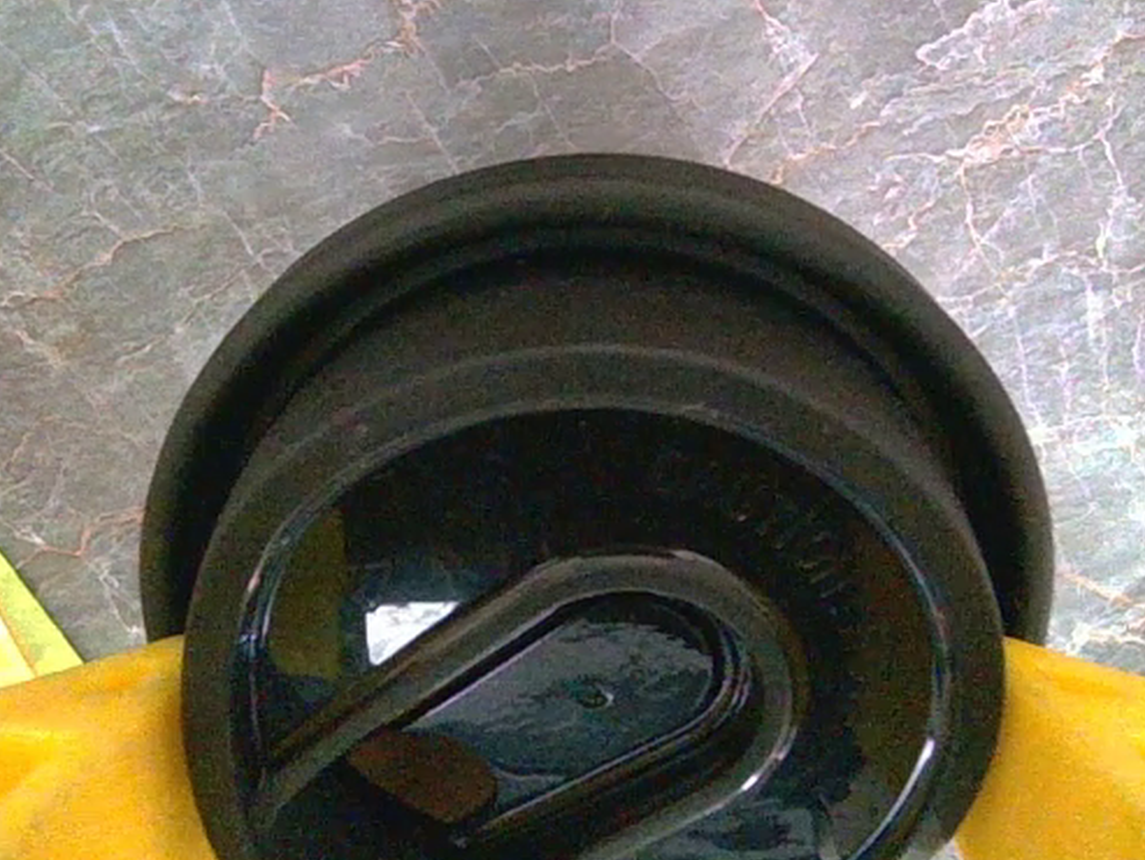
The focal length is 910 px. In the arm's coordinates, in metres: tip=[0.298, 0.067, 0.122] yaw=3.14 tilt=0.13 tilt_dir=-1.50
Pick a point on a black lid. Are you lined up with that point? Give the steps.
Black lid: at (584, 603)
Where the gripper would land: (596, 680)
Offset right in the image ≈ -0.001 m
Offset up in the image ≈ 0.013 m
Image right, in the arm's axes = (cos(yaw), sin(yaw)) = (cos(3.14), sin(3.14)) = (-1.000, 0.002)
Image up, in the arm's axes = (-sin(yaw), cos(yaw)) = (-0.002, -1.000)
Move = offset right × image right + offset up × image up = -0.001 × (-1.000, 0.002) + 0.013 × (-0.002, -1.000) = (0.001, -0.013) m
Target = tip + move = (0.298, 0.067) + (0.001, -0.013) = (0.299, 0.054) m
Distance to move = √(0.001² + (-0.013)²) = 0.013 m
Lined up (within 0.02 m)? 0.013 < 0.02, so yes
